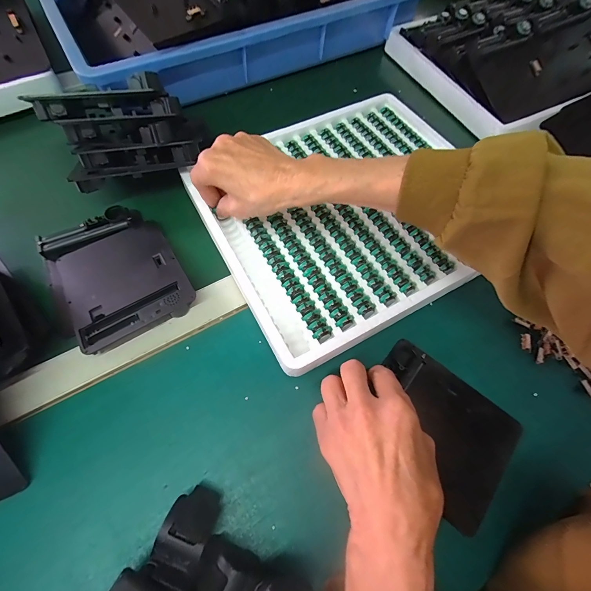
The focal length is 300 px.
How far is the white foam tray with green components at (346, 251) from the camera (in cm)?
34.9
